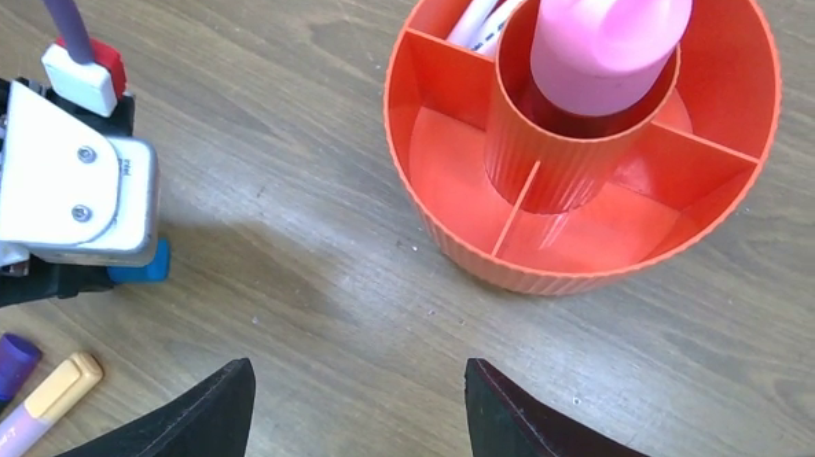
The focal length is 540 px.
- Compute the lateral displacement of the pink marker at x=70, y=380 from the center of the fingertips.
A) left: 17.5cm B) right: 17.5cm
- A) left: 17.5cm
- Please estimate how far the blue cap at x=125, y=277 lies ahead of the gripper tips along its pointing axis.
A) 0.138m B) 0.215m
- A) 0.138m
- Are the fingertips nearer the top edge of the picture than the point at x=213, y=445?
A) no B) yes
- B) yes
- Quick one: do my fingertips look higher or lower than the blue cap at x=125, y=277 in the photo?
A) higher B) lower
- B) lower
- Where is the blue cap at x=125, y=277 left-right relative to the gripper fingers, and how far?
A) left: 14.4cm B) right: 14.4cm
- A) left: 14.4cm
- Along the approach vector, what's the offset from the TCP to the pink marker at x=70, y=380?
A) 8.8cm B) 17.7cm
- A) 8.8cm
